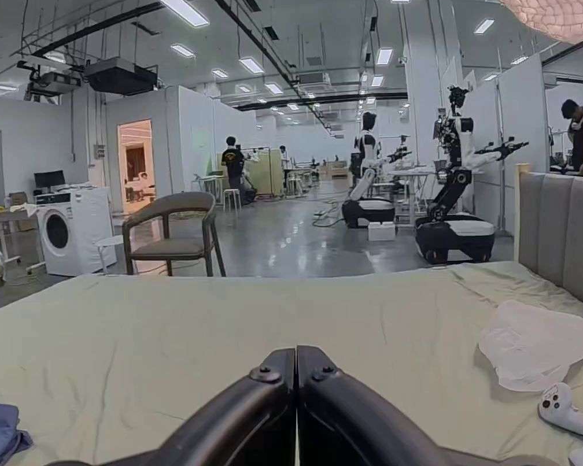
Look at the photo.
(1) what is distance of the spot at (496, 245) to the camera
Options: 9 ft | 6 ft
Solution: 9 ft
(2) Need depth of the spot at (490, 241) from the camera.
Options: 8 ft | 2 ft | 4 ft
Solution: 8 ft
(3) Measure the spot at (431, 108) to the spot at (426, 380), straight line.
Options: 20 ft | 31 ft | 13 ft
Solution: 20 ft
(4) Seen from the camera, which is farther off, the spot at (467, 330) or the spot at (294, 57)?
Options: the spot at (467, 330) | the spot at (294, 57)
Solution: the spot at (294, 57)
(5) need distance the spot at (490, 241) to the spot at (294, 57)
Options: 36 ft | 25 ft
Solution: 25 ft
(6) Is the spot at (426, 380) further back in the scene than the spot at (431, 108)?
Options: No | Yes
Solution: No
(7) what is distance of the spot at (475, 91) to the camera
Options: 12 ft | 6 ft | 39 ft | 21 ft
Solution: 12 ft
